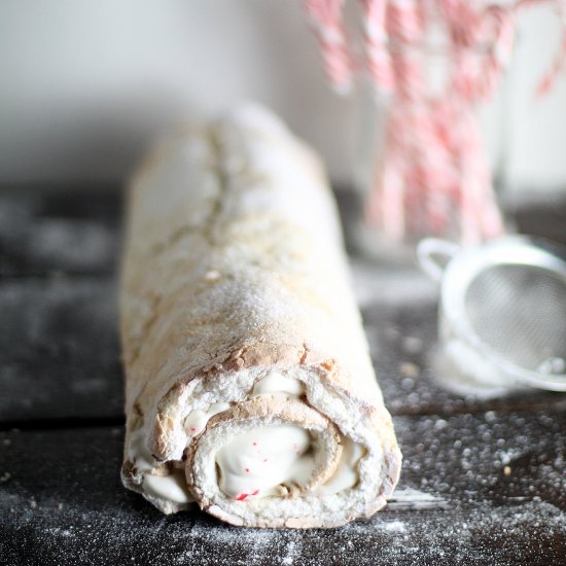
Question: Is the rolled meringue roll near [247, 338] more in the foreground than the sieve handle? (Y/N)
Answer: Y.

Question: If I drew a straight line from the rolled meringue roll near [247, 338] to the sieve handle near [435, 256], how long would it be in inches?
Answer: 8.4

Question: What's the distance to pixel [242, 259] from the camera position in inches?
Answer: 21.3

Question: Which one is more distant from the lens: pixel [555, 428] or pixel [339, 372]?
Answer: pixel [555, 428]

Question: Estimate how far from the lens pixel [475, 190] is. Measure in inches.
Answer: 25.1

